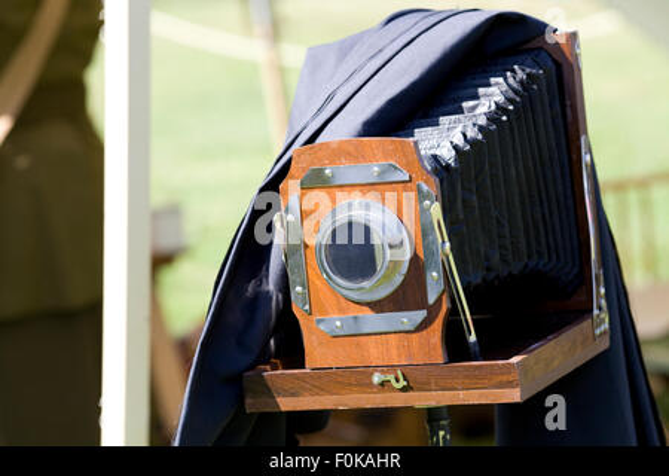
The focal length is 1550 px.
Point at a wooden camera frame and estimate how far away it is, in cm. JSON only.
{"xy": [425, 342], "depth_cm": 142.9}
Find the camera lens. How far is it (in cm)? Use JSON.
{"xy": [354, 252], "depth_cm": 142.5}
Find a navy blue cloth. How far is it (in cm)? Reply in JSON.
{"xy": [323, 113], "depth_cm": 153.0}
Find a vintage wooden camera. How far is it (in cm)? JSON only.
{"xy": [446, 247], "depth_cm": 142.1}
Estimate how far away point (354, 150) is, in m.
1.43
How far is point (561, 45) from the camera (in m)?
1.70
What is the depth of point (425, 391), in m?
1.42
